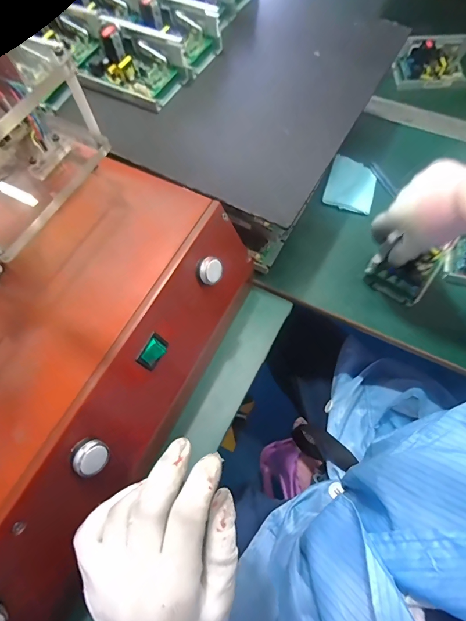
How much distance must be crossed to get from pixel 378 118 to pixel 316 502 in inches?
24.76

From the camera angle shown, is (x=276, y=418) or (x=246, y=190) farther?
(x=276, y=418)

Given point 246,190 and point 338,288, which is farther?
point 338,288

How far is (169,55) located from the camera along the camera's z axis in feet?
1.46

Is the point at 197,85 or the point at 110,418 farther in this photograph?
the point at 197,85

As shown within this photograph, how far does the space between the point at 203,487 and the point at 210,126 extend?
0.44 meters

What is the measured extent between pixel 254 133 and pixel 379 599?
0.47m

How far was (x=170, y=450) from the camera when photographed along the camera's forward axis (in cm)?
23.4

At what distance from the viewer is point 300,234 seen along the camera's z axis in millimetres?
513

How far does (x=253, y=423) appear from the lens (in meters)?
1.14

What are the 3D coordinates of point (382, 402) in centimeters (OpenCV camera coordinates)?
(22.4, 13.8, 51.0)

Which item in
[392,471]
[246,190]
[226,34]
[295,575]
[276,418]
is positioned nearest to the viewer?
[392,471]

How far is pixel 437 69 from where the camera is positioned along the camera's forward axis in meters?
0.63

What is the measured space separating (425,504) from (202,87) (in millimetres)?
533

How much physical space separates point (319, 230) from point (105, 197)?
31.2cm

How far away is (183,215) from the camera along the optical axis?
0.34 m

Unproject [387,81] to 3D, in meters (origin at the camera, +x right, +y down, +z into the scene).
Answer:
(0.306, -0.455, 0.674)

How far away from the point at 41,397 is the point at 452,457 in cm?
31.9

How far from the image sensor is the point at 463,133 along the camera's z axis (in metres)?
0.57

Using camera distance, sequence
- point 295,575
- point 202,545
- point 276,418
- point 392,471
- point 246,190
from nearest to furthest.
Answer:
1. point 202,545
2. point 392,471
3. point 295,575
4. point 246,190
5. point 276,418

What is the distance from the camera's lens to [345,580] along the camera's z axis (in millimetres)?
246

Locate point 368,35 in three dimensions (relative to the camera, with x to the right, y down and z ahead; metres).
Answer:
(0.193, -0.392, 0.484)

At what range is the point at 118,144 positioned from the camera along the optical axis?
50.9 centimetres
